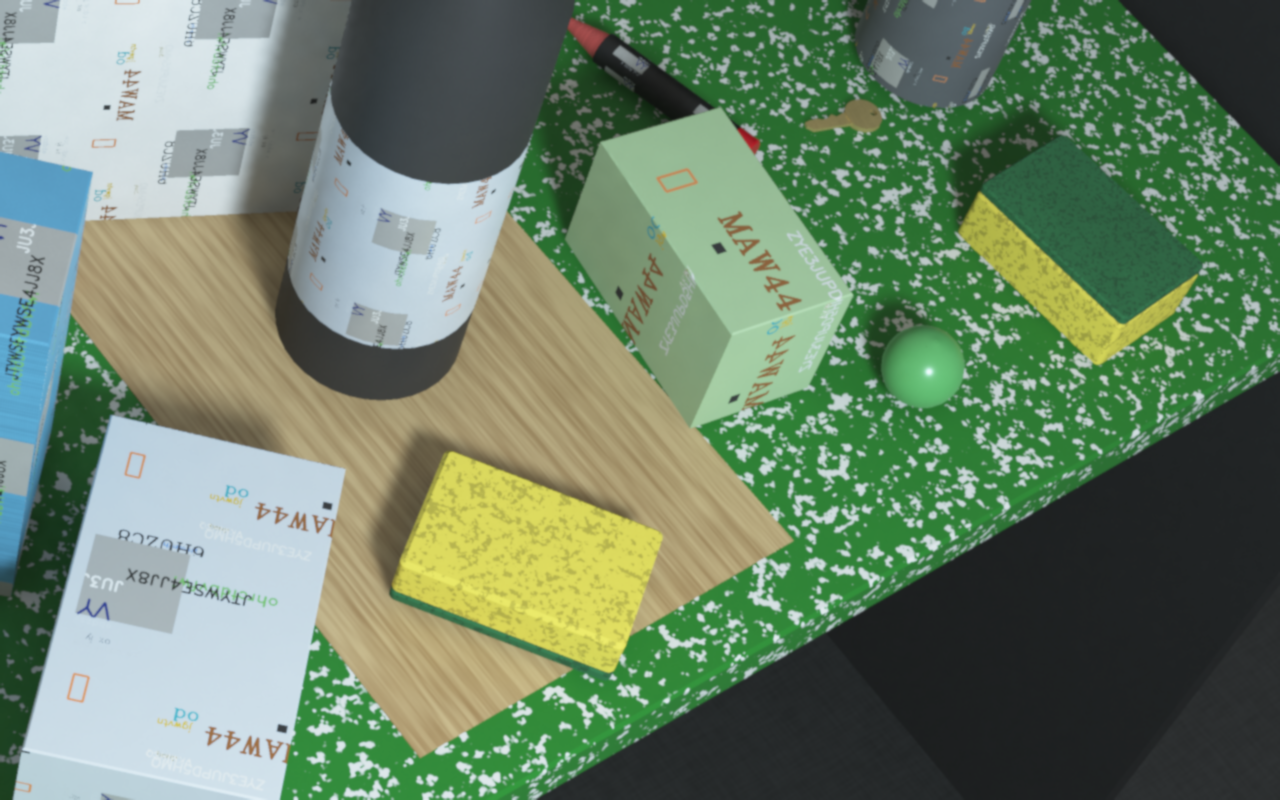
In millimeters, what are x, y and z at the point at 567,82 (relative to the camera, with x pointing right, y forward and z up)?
(-37, 1513, 161)

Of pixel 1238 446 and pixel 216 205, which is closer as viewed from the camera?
pixel 216 205

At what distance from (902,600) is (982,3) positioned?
2.742ft

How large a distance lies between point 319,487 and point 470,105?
6.87 inches

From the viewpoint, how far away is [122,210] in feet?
4.539

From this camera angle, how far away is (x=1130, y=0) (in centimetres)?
182.5

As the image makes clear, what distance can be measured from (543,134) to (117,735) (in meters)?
0.449

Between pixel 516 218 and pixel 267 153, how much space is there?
0.449ft

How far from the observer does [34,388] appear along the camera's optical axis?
1140 millimetres

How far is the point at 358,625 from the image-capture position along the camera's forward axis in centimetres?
129.1

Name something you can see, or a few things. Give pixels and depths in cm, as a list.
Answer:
- ball (922, 366): 141.3 cm
- box (706, 266): 136.2 cm

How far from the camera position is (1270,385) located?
6.101 ft

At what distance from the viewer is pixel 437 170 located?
1.237 m

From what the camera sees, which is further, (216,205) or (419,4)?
(216,205)

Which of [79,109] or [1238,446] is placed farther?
[1238,446]

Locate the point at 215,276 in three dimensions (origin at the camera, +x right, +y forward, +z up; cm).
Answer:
(-19.7, 138.3, 5.7)

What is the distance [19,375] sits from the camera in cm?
113.4

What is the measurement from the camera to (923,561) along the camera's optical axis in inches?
55.11
